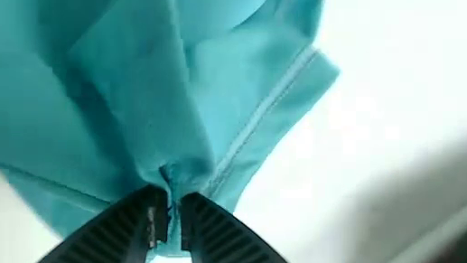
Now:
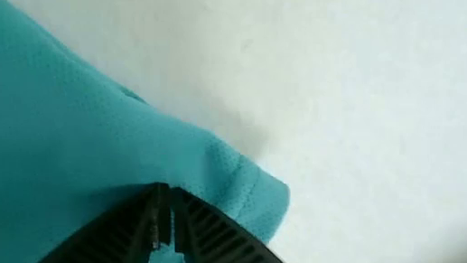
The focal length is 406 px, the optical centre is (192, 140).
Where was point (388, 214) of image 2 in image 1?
[422, 96]
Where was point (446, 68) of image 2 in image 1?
out of view
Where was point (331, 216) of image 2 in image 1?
[376, 93]
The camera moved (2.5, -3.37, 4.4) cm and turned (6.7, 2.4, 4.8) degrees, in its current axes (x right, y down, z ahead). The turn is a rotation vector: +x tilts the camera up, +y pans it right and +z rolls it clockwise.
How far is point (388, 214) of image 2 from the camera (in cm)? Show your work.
Same point in image 1: (422, 96)
Lens distortion: small
Corrected for the turn = (422, 96) rotated by (-6.7, -2.4, -4.8) degrees = (396, 126)
Parallax in y = 126 − 214 = -88 px
Pixels from centre = 126 − 140 = -14 px
Depth = (focal length × move down − pixels from centre × move ahead) / parallax = (406 × (-3.37) − (-14) × 4.4) / (-88) = (-1368.22 − (-61.6)) / (-88) = -1306.62 / (-88) = 14.8 cm
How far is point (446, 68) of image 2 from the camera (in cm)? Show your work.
Same point in image 1: out of view, so can't triangulate
Depth ≈ 14.0 cm
